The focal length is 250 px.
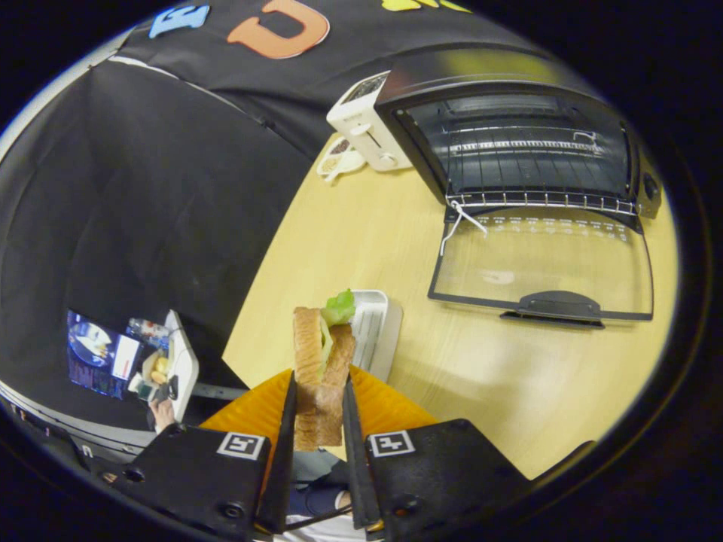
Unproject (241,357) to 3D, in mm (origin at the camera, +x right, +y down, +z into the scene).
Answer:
(-243, 208, 438)

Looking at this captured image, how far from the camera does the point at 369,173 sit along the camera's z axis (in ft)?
1.641

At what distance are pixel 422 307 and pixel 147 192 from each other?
988 millimetres

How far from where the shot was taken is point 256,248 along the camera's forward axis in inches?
38.01

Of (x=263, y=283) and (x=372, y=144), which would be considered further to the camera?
(x=263, y=283)

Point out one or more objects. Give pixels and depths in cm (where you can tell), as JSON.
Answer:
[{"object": "white pop-up toaster", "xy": [363, 124], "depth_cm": 30.6}, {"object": "small white dish", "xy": [338, 156], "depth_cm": 56.0}, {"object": "orange plate", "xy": [382, 403], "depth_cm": 9.9}, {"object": "wooden table", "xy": [359, 226], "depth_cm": 42.6}, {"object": "wire rack", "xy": [532, 197]}, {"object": "black toaster oven", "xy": [510, 135]}]

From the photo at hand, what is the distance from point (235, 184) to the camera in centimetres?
80.2

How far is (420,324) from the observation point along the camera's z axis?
282 millimetres

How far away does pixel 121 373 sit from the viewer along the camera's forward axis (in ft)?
1.512

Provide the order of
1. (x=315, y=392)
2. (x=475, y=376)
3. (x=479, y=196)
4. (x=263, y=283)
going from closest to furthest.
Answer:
(x=315, y=392), (x=475, y=376), (x=479, y=196), (x=263, y=283)

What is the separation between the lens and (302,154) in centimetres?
87.5

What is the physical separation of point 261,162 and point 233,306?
2.406 ft

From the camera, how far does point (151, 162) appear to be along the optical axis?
0.566m

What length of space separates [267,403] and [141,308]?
3.604 feet

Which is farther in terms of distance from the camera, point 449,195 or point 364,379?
point 449,195

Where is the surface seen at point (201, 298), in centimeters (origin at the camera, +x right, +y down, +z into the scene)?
(-68.8, 13.4, 90.4)

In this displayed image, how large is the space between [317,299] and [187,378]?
51.4 cm

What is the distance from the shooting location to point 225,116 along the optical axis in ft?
2.078
